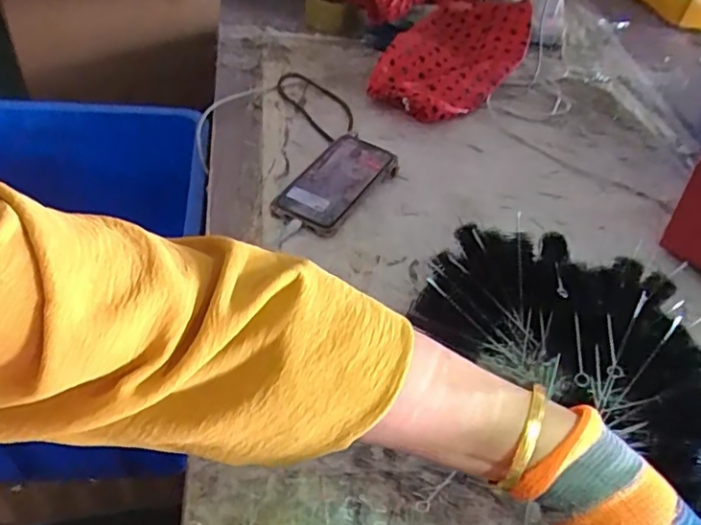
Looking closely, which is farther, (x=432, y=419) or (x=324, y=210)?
(x=324, y=210)

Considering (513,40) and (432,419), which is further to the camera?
(513,40)

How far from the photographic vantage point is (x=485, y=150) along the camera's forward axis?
74.0 centimetres

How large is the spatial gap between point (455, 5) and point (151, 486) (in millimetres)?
951

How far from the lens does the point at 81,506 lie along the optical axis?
3.348 feet

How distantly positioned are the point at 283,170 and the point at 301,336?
40.2cm

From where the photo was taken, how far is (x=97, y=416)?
0.25m

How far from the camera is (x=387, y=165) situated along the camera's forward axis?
25.95 inches

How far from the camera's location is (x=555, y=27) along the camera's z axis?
924 millimetres

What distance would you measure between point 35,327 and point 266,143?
1.679 feet

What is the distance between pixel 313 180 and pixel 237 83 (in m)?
0.23

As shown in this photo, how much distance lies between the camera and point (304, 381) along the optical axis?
0.28 metres

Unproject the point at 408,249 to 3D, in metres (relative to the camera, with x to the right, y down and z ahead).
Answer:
(0.057, -0.013, 0.591)

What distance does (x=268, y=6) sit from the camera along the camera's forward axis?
0.93 metres

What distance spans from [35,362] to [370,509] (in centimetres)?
26.4

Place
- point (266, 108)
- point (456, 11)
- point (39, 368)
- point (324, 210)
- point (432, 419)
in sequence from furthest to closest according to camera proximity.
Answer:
point (456, 11), point (266, 108), point (324, 210), point (432, 419), point (39, 368)

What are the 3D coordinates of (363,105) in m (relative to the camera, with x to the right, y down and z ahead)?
(0.017, -0.209, 0.780)

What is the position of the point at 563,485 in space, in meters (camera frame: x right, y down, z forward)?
(0.101, 0.106, 0.283)

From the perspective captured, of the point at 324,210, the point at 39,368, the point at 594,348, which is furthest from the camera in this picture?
the point at 324,210

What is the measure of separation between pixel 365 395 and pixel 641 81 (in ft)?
2.73

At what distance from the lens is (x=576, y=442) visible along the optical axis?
0.921 feet

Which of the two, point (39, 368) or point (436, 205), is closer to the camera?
point (39, 368)

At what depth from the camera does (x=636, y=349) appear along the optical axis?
0.48 meters
